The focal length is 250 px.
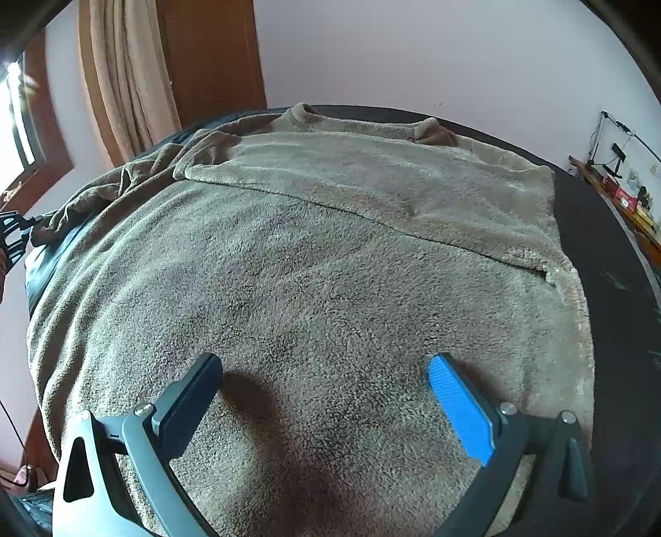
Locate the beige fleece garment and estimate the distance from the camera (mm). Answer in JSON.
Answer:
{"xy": [322, 264], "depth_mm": 163}

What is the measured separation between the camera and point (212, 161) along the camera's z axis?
0.926 feet

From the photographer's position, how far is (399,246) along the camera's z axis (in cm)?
17.0

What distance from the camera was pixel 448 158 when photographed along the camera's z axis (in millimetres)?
245

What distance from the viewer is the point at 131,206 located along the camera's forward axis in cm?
25.0

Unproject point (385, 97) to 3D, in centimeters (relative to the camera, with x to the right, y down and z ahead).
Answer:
(36.9, -114.6, 124.7)

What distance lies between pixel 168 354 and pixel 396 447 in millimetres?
130

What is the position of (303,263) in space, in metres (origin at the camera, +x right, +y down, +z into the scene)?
(-0.014, -0.013, 0.165)

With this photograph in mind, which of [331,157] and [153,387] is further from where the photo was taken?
[331,157]

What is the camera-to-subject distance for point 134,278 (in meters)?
0.167

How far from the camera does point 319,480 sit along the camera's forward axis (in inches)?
3.32

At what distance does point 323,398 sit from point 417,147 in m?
0.288

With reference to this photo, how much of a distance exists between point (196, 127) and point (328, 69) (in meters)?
1.248

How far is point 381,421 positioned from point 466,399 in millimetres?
41

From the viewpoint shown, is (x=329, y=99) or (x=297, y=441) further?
(x=329, y=99)

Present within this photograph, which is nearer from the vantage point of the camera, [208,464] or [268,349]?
[208,464]

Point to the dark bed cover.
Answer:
[599, 231]

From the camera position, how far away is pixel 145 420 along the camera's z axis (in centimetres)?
5.9

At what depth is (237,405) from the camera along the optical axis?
0.108 m
